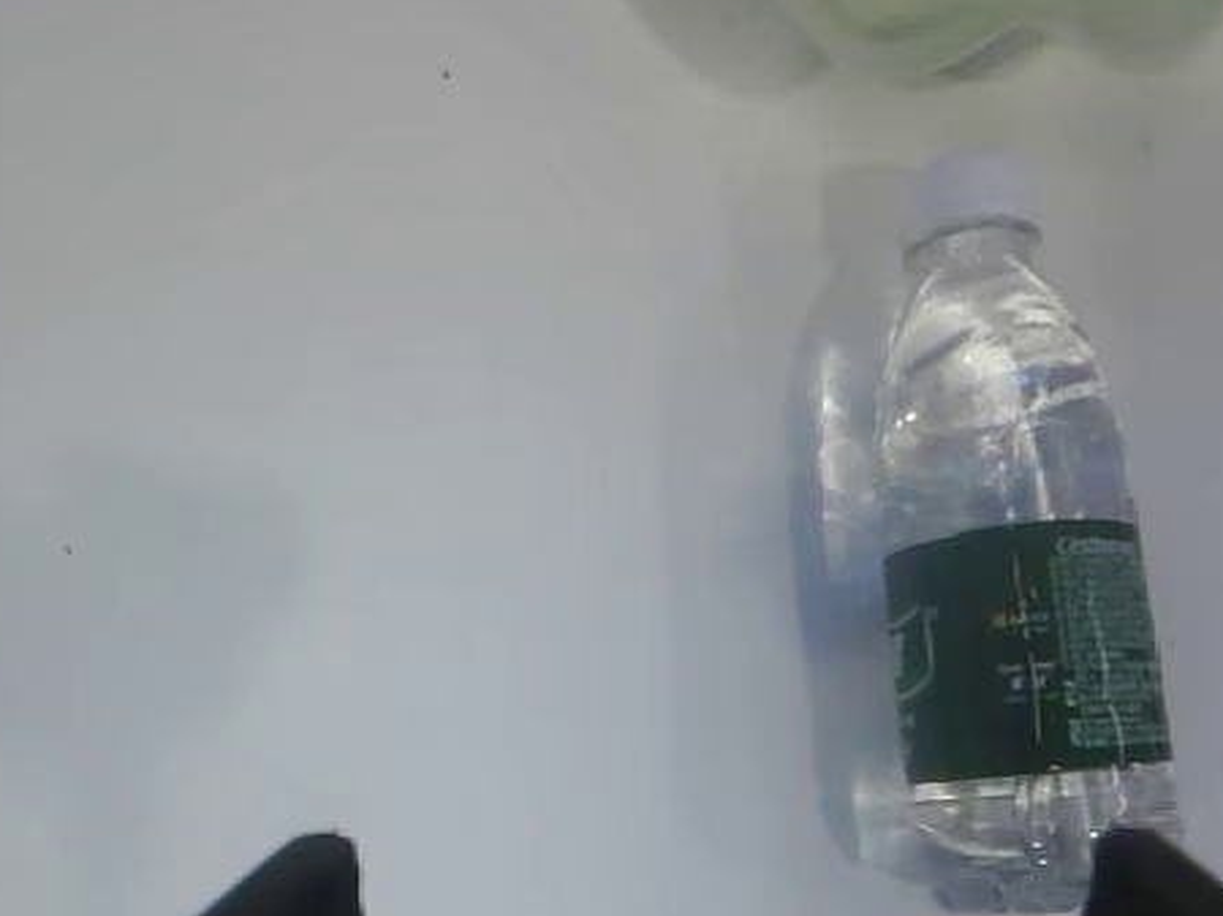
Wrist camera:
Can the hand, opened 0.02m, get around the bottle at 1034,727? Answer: no
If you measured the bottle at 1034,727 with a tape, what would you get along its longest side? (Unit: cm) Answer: 17.6cm
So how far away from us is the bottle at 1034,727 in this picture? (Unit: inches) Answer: 11.1in
